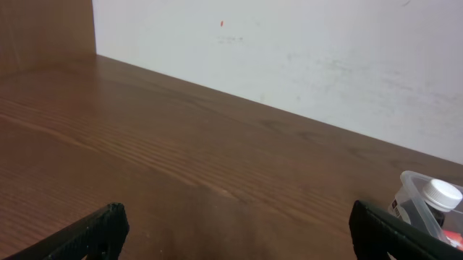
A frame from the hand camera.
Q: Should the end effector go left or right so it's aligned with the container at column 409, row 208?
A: The answer is right.
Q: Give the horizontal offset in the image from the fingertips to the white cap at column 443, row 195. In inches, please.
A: It comes to 8.7 in to the right.
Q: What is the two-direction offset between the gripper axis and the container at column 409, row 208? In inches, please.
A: The gripper should go 8.0 in to the right and 5.0 in down.
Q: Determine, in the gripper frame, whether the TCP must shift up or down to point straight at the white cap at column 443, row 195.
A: The gripper should go down.
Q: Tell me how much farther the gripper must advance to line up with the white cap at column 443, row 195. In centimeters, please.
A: 11.9 cm more.
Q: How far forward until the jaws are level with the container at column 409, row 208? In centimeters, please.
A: Close to 13.1 cm.
